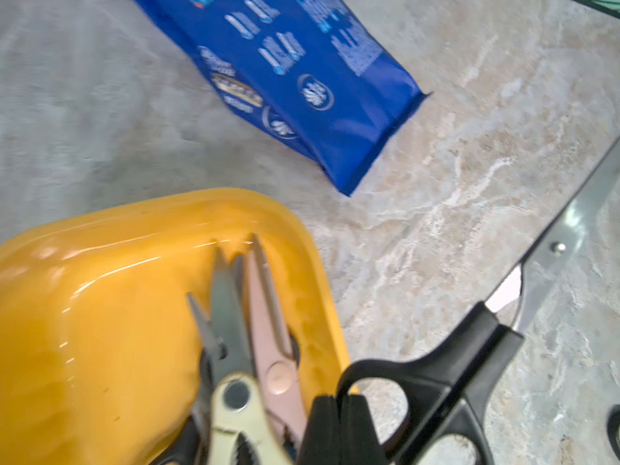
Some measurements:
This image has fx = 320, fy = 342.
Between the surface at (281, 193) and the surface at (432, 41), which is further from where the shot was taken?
The surface at (432, 41).
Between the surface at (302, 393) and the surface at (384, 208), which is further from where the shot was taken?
The surface at (384, 208).
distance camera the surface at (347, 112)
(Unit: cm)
Roughly 23.7 centimetres.
